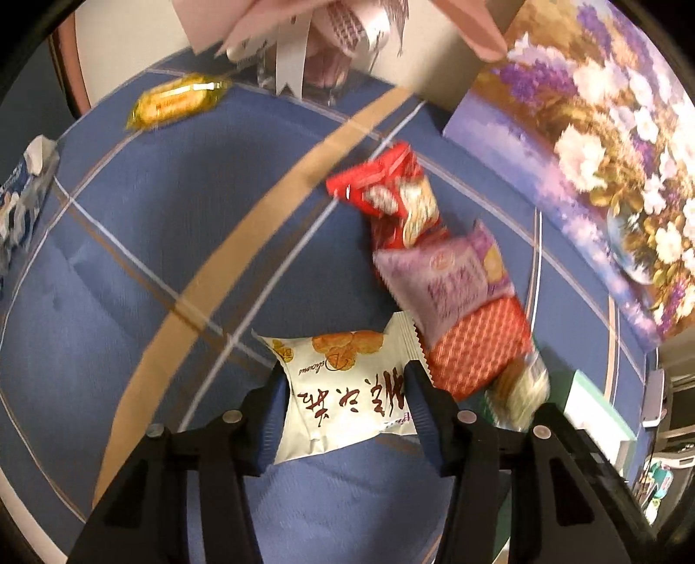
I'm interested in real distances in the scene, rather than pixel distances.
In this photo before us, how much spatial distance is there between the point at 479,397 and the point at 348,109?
299 millimetres

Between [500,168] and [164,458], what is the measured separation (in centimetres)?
36.4

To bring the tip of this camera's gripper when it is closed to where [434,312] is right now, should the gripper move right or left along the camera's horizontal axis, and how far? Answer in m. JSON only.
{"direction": "right", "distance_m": 0.049}

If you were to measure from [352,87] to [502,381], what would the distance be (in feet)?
1.12

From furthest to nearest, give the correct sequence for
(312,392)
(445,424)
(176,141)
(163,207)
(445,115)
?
(445,115), (176,141), (163,207), (312,392), (445,424)

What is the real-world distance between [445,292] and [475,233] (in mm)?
62

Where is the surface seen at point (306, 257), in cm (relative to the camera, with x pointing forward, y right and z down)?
(17.0, -2.6, -2.6)

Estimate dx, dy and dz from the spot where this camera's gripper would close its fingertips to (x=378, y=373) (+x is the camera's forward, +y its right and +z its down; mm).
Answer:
(-18, 14, -2)

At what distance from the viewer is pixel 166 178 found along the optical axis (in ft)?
0.54

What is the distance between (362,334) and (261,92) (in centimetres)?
28.7

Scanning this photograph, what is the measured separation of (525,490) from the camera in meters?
0.05

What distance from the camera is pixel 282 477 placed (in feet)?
0.41

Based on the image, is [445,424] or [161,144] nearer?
[445,424]

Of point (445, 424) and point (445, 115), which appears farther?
point (445, 115)

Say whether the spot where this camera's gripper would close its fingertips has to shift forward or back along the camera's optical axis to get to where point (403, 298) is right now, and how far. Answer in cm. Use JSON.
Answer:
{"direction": "forward", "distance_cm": 1.9}

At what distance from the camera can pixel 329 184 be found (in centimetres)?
14.4

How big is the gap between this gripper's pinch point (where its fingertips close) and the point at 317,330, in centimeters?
3.5

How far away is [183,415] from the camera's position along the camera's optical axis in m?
0.12

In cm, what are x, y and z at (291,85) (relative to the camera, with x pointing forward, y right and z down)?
(18.3, -5.0, -19.4)

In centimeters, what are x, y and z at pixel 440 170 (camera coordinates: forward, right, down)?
(23.1, 9.3, -12.6)

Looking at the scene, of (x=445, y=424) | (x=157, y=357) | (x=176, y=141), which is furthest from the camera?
(x=176, y=141)

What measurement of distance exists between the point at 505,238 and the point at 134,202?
33.2 centimetres

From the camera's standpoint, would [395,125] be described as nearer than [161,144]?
No

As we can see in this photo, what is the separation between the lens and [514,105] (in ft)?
0.60

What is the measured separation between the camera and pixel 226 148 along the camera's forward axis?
0.19 meters

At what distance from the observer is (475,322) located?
0.563 feet

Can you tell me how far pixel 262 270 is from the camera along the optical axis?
0.527 feet
